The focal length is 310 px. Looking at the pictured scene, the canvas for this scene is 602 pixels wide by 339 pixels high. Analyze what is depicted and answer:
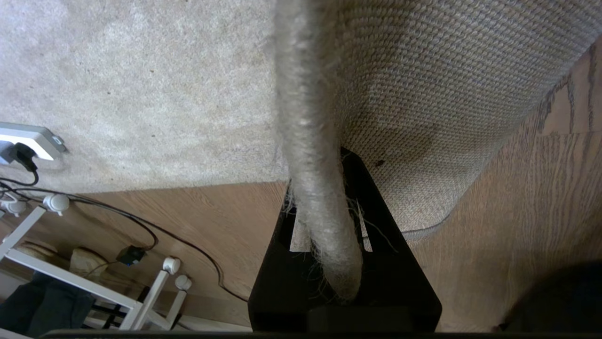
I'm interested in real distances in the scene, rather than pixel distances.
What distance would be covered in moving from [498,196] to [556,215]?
9.0 cm

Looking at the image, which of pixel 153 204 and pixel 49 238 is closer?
pixel 153 204

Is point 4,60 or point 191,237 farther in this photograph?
point 191,237

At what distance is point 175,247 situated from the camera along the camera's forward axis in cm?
90.8

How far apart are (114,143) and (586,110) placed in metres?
0.660

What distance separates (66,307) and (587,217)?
156.5 centimetres

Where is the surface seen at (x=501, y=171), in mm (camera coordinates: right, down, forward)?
(257, -3, 391)

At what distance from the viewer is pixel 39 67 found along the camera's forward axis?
423mm

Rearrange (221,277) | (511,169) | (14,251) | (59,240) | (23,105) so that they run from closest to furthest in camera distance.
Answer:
1. (511,169)
2. (23,105)
3. (14,251)
4. (221,277)
5. (59,240)

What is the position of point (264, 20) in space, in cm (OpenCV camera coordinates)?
(-3.8, -15.1, 30.0)

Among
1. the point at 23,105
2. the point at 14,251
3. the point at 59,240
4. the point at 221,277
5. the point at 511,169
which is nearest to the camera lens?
the point at 511,169

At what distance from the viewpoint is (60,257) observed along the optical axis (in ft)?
4.437

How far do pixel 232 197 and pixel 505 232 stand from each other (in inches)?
18.95

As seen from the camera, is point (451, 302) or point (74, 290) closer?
point (451, 302)

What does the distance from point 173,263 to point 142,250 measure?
0.127 metres

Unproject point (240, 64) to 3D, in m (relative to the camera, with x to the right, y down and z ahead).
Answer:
(-0.071, -0.124, 0.347)

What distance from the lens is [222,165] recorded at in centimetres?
51.0

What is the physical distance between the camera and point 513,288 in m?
0.614

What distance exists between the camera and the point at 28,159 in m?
0.555

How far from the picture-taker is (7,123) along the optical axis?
0.552 meters

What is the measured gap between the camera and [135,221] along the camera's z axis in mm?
823

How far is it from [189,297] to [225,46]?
134.5cm

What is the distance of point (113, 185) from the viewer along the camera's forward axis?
2.183 ft
